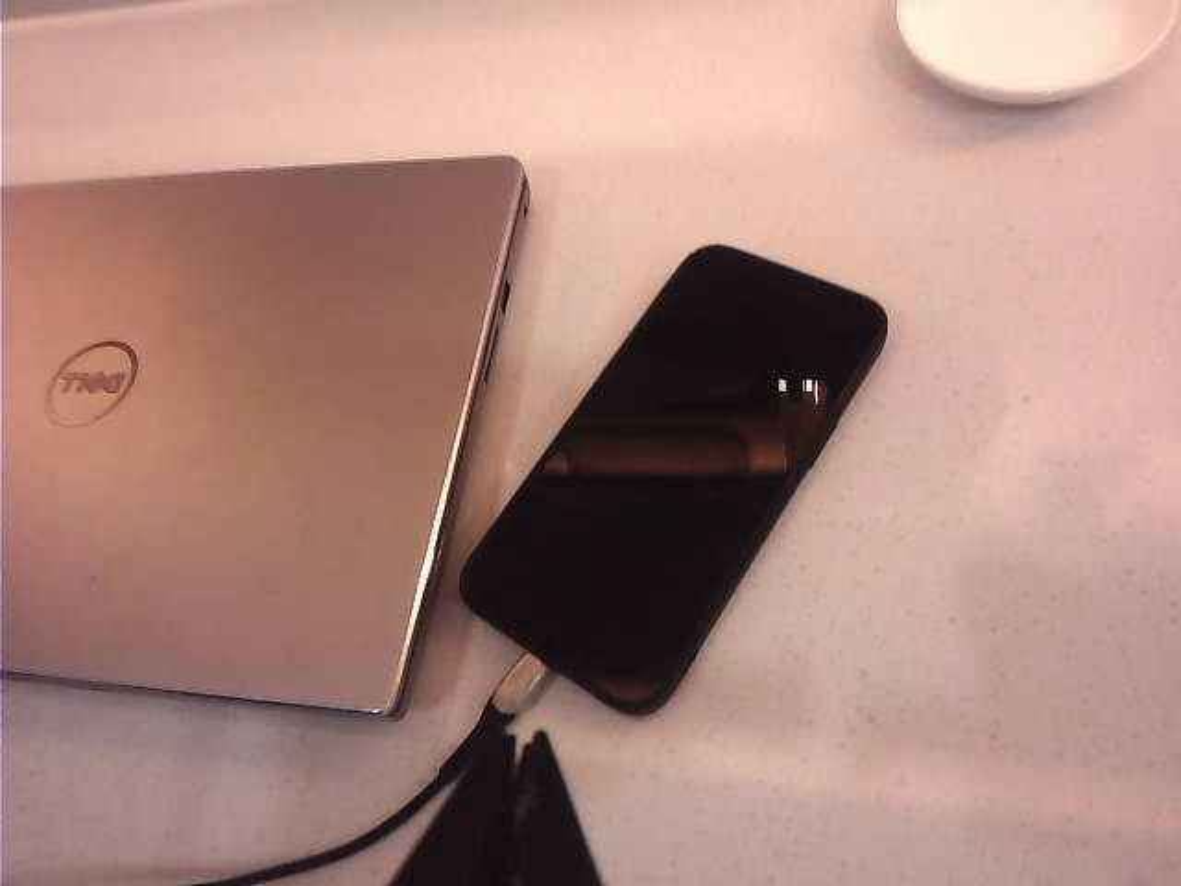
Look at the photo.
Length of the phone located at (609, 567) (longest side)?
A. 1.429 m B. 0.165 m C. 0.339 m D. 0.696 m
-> B
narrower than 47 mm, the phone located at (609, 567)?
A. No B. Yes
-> A
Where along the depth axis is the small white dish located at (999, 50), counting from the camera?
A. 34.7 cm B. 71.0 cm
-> A
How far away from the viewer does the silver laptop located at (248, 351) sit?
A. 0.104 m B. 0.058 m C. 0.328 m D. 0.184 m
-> C
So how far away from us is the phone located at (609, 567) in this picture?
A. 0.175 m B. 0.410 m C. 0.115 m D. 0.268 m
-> D
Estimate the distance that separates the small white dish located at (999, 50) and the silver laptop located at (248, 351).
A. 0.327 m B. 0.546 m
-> A
